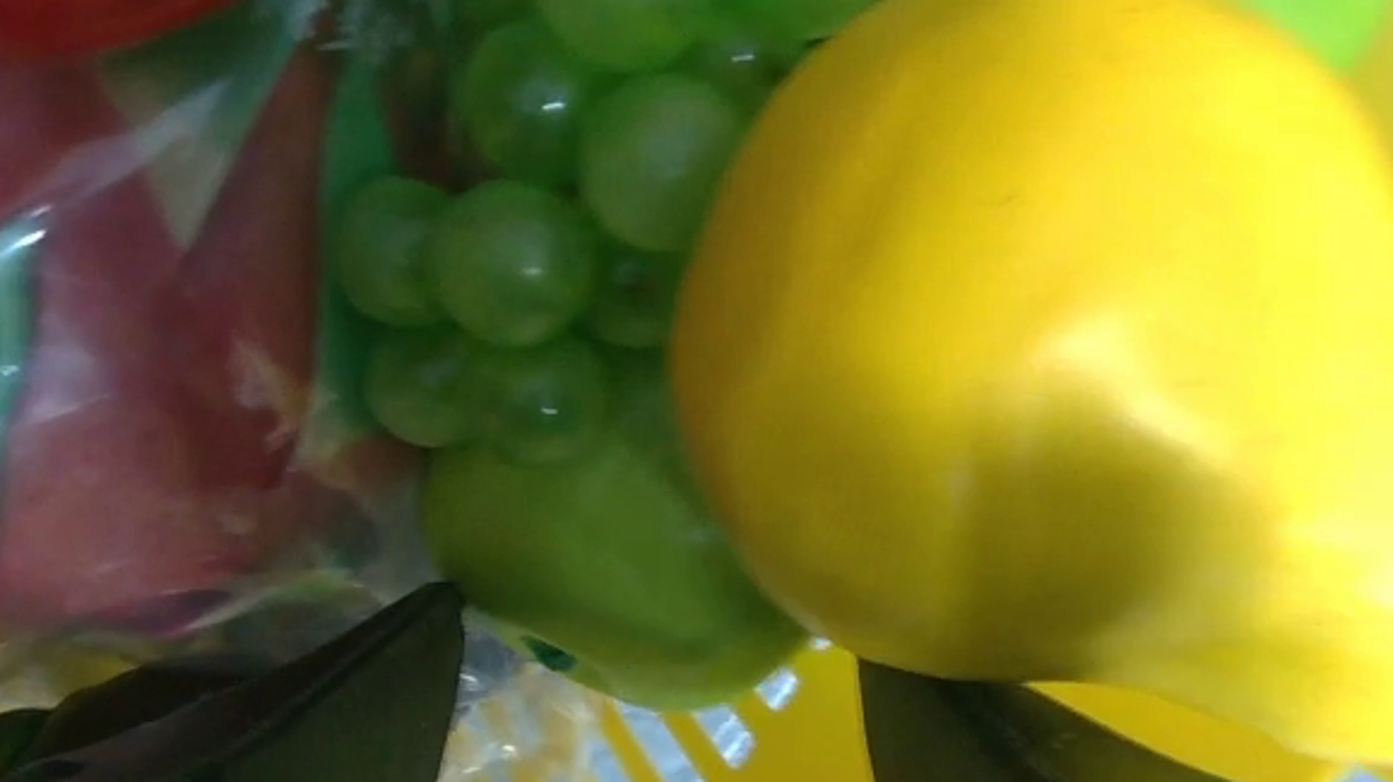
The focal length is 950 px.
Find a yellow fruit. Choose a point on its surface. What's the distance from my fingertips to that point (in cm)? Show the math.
Where the fingertips would meet: pixel (659, 609), depth ≈ 14.9 cm
Yellow fruit: pixel (1062, 323), depth ≈ 7.6 cm
Ahead = object depth - fingertip depth = 7.6 - 14.9 = -7.3 cm
Right of the fingertips ≈ 3.5 cm
Down from the fingertips ≈ -3.2 cm
Total distance = √(ahead² + right² + down²) = √((-7.3)² + 3.5² + (-3.2)²) = 8.7 cm
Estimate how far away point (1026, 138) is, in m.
0.074
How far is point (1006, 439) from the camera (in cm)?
8.0
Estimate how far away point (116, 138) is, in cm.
9.9
